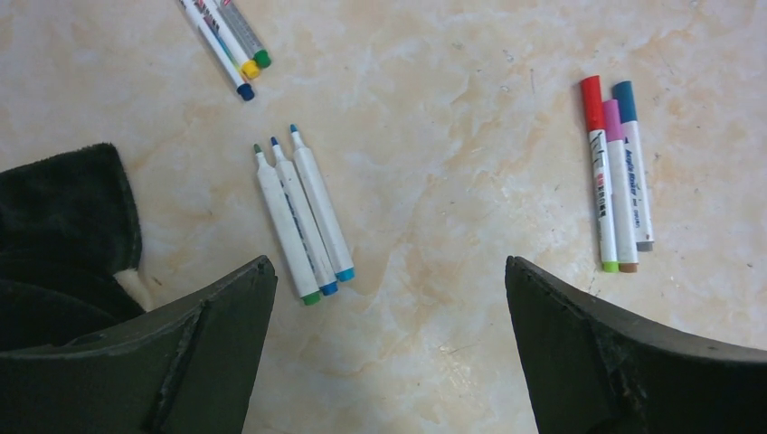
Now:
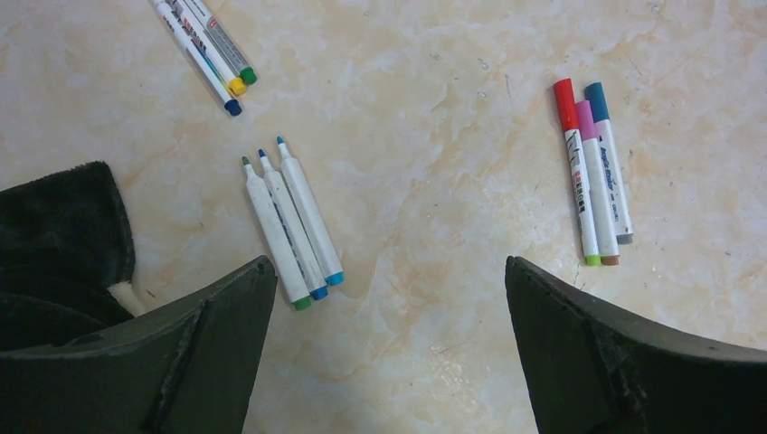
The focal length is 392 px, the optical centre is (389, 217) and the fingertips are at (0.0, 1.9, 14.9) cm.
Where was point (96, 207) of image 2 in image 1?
[102, 190]
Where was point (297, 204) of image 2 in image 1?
[309, 196]
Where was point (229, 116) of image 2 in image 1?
[241, 100]
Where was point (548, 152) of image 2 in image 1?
[570, 152]
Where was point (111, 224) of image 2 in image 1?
[118, 209]
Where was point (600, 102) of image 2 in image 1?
[628, 102]
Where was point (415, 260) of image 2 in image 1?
[428, 259]
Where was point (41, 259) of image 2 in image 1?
[46, 242]
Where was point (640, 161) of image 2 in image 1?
[666, 165]
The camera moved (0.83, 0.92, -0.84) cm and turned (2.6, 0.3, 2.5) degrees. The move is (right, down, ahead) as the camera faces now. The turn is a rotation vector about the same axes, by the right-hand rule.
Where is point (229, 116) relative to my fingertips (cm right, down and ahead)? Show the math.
In image 1: (241, 100)
Lens distortion: small
Corrected for the turn = (241, 100) rotated by (-2.6, -0.3, -2.5) degrees = (236, 125)
Shift in y = 125 - 116 = 9 px, too small to triangulate
Depth: about 28.2 cm
Right of the camera = (x - centre x) * depth / focal length = (229 - 389) * 28.2 / 392 = -11.5 cm
Down from the camera = (y - centre y) * depth / focal length = (116 - 217) * 28.2 / 392 = -7.3 cm
Offset = (right, down, depth) - fingertips = (-11.5, -7.3, 28.2) - (0.0, 1.9, 14.9) = (-11.5, -9.2, 13.3) cm
Is that point where the fingertips would close? no
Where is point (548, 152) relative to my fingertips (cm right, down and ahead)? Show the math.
In image 1: (570, 152)
Lens distortion: small
Corrected for the turn = (570, 152) rotated by (-2.6, -0.3, -2.5) degrees = (564, 163)
Shift in x = 564 - 548 = 16 px
Pixels from centre = 564 - 389 = 175 px
Depth = (focal length * move right - pixels from centre * move ahead) / shift = (392 * 0.83 - 175 * (-0.84)) / 16 = (325.36 - (-147)) / 16 = 472.36 / 16 = 29.5 cm
Right of the camera = (x - centre x) * depth / focal length = (548 - 389) * 29.5 / 392 = 12.0 cm
Down from the camera = (y - centre y) * depth / focal length = (152 - 217) * 29.5 / 392 = -4.9 cm
Offset = (right, down, depth) - fingertips = (12.0, -4.9, 29.5) - (0.0, 1.9, 14.9) = (12.0, -6.8, 14.6) cm
Is that point where the fingertips would close? no
